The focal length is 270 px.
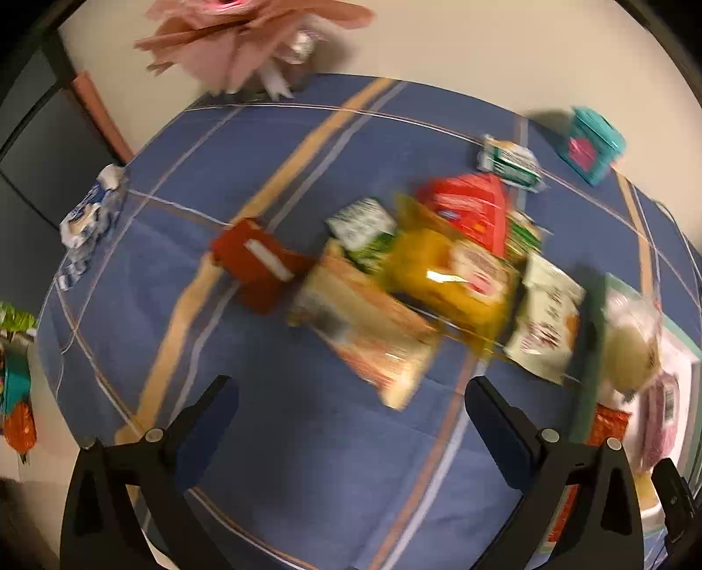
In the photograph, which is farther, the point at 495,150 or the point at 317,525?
the point at 495,150

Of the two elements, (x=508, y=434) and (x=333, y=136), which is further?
(x=333, y=136)

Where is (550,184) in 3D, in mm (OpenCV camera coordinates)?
(229, -134, 223)

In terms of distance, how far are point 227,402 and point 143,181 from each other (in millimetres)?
416

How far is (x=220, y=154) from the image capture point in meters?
0.29

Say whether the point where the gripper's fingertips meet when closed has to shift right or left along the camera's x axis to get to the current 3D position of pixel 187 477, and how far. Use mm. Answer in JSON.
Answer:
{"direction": "left", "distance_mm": 48}

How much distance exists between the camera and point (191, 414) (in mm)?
72

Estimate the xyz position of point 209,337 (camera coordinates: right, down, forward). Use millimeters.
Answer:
(-112, 29, 193)

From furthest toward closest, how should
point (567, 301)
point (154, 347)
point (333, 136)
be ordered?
point (333, 136) > point (154, 347) > point (567, 301)

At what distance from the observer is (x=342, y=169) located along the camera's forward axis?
0.25 m

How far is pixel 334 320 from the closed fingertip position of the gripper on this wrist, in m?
0.04

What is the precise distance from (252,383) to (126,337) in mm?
159

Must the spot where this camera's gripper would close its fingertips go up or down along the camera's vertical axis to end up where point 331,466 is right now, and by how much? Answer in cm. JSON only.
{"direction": "down", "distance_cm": 7.3}

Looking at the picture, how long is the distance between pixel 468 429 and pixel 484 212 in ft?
0.48

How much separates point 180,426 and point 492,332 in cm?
18.8

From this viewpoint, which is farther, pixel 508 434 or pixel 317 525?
pixel 317 525

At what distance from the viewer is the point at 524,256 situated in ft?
0.58

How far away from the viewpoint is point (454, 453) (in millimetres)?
148

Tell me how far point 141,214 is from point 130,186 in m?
0.12

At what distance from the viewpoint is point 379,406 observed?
166 millimetres

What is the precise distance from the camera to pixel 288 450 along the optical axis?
0.519ft

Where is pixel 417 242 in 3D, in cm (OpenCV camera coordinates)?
(3.7, -3.2, 14.2)

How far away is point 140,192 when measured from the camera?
0.29 metres

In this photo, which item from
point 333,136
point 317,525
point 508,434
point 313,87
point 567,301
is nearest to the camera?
point 508,434

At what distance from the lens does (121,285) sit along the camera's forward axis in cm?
22.5

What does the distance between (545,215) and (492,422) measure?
0.758 ft

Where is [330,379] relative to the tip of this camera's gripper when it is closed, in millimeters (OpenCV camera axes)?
(-13, 17, 45)
